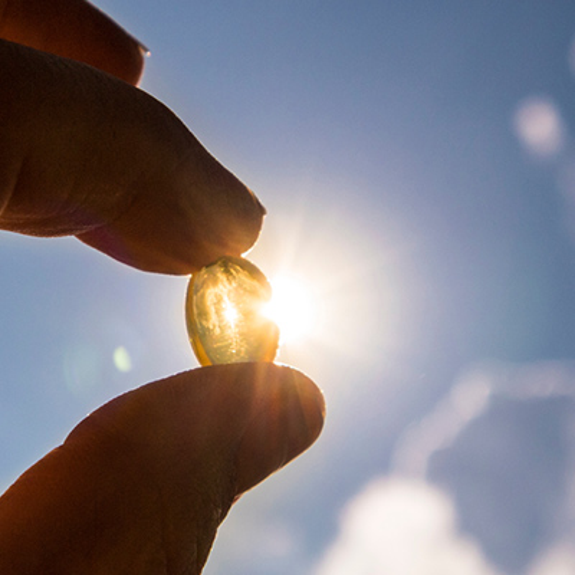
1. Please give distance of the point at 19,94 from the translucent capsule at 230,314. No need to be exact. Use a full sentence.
The straight-line distance between the point at 19,94 and the translucent capsule at 230,314 is 4 cm.
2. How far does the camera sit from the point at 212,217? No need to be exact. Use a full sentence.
The depth of the point at 212,217 is 8 cm.
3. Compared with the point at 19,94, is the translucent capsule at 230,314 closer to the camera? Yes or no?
No.
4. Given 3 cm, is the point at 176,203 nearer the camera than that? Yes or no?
No.
